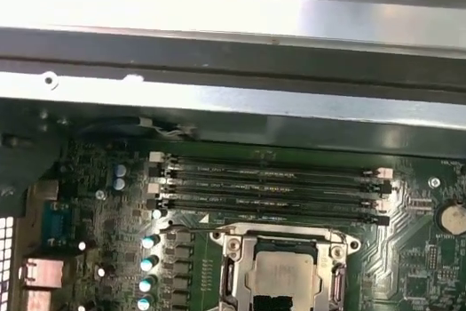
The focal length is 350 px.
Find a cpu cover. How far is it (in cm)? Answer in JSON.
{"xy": [236, 274], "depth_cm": 23.3}
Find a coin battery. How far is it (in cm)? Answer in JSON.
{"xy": [453, 219], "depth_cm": 23.4}
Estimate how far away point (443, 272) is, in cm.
23.9
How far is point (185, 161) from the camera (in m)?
0.240
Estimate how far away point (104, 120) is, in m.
0.186
